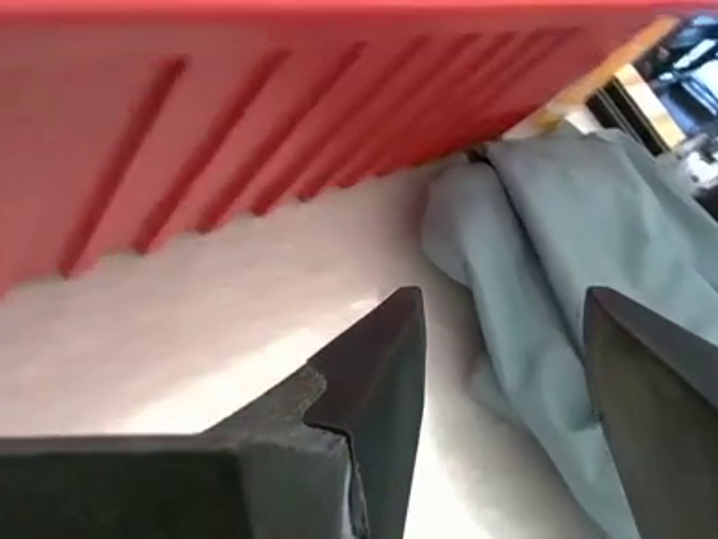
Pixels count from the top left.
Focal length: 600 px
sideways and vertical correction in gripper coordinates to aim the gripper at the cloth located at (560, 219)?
Right: 0.060 m; down: 0.078 m.
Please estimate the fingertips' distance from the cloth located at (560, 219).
About 0.277 m.
